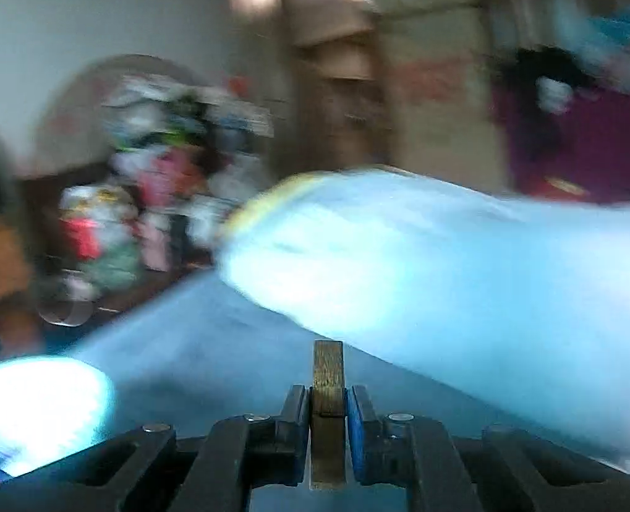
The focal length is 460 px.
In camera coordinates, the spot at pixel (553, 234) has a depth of 19.1in.
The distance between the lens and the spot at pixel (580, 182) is 54.6in.
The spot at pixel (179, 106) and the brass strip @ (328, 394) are 90.7in apart.
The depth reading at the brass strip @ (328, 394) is 4.6in.
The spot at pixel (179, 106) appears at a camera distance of 85.4in.
